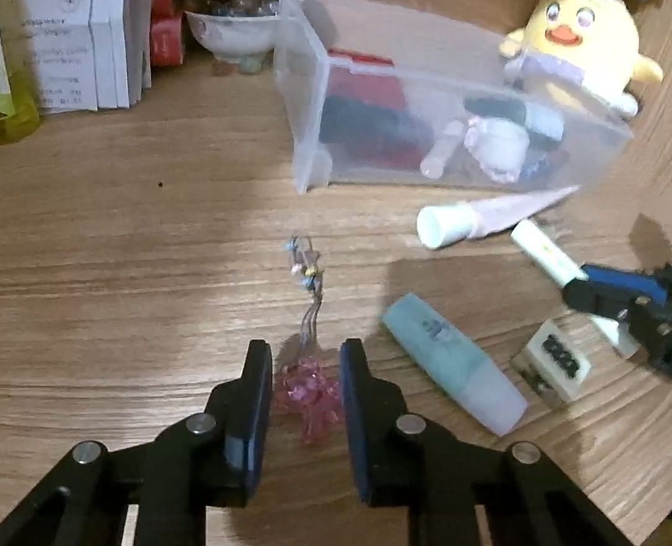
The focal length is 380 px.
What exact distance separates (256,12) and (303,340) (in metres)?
0.263

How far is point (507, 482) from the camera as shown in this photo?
0.063 m

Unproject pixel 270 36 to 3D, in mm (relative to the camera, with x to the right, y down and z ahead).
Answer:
(-52, -198, 272)

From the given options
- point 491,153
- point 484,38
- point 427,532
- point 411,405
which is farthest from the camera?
point 484,38

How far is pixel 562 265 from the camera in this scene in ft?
0.628

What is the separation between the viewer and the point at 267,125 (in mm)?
243

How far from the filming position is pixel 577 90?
26.6 cm

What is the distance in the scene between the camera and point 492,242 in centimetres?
21.2

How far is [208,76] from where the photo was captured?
0.917ft

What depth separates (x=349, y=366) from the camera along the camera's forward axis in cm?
10.3

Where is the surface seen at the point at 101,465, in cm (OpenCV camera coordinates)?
(-4.5, 3.9, 5.8)

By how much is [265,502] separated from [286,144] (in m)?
0.202

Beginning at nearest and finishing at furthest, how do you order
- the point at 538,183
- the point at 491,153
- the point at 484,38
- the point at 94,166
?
the point at 94,166 → the point at 491,153 → the point at 538,183 → the point at 484,38

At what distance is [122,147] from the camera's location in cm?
20.5

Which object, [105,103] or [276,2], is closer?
[105,103]

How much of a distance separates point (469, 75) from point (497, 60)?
0.118 feet

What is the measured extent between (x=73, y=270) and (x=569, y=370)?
23.2 centimetres

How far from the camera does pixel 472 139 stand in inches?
8.02

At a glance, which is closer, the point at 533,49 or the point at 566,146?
the point at 566,146

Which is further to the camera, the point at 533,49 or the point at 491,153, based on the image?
the point at 533,49

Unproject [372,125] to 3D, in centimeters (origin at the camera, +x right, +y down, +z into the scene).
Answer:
(1.9, -7.4, 18.2)

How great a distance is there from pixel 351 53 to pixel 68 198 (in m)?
0.239

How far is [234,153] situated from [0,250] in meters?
0.151
